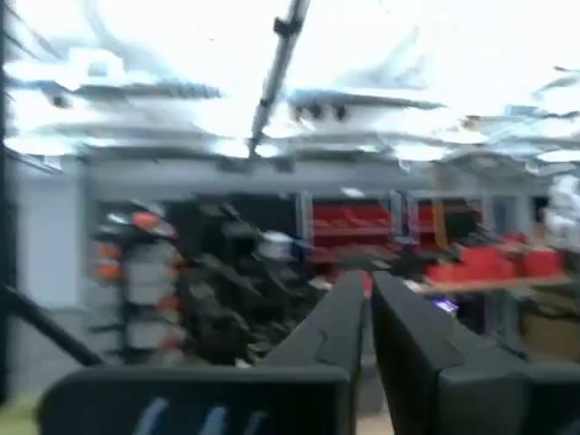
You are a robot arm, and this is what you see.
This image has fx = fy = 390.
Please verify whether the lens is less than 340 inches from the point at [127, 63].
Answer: Yes.
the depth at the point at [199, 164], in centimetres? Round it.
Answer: Approx. 459 centimetres.
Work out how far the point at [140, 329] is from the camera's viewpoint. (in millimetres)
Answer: Approx. 2778 millimetres.
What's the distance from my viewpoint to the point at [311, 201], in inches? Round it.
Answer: Approx. 172 inches.
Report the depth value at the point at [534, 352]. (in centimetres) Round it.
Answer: Approx. 314 centimetres.
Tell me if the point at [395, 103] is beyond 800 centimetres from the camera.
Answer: No.
